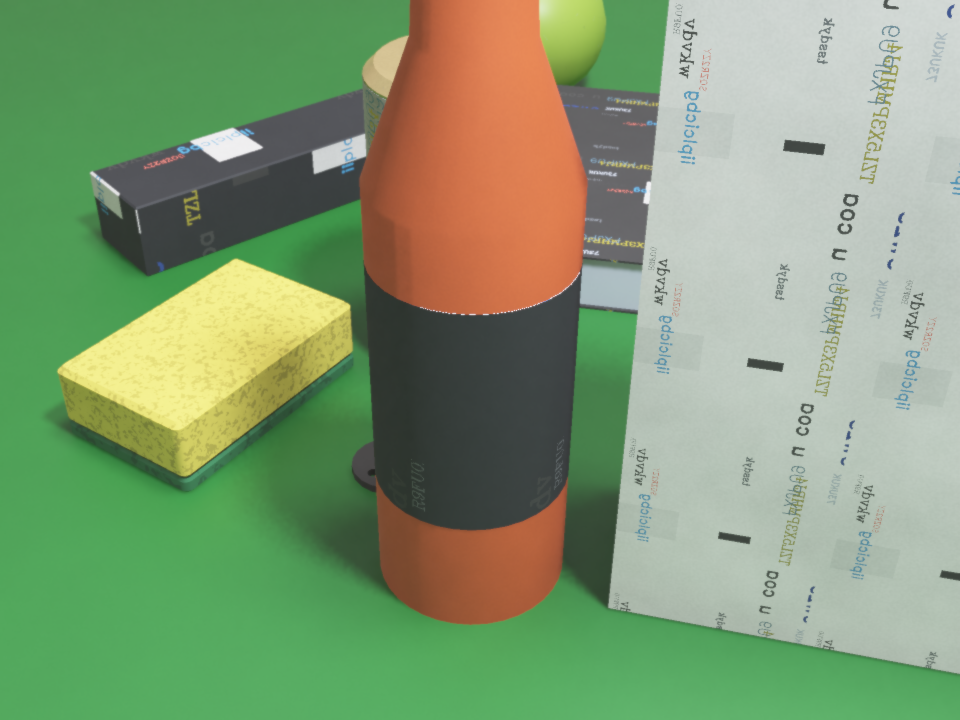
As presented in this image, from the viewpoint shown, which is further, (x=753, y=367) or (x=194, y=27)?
(x=194, y=27)

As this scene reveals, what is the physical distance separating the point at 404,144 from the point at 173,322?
0.19 m

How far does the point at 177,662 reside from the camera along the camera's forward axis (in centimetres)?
36.4

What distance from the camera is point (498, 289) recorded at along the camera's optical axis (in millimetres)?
306

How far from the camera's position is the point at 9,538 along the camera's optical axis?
0.41 metres

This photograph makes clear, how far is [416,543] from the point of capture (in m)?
0.36

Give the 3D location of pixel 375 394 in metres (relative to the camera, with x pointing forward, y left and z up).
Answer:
(0.348, 0.030, -0.010)

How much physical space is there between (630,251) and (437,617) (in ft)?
0.65

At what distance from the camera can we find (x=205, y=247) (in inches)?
21.74

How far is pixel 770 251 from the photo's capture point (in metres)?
0.30

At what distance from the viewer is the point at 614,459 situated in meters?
0.44

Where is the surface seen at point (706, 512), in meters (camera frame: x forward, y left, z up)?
(0.350, -0.065, -0.044)

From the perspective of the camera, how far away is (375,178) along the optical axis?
0.31 meters

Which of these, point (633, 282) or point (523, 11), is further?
point (633, 282)

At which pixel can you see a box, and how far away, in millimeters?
[233, 184], 546 millimeters

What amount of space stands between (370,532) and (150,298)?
17.8 centimetres

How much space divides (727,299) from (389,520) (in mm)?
126

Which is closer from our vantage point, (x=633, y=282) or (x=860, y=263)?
(x=860, y=263)
